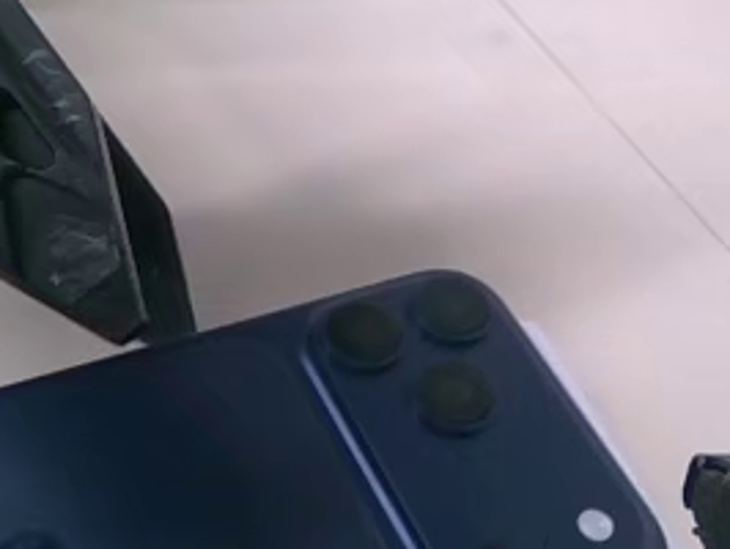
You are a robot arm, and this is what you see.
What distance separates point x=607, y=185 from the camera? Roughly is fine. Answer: 292 mm
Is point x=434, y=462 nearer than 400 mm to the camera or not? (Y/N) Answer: Y
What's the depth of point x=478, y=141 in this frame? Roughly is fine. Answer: 299 mm
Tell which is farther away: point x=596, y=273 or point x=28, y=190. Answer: point x=596, y=273
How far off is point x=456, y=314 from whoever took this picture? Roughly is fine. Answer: 211 mm
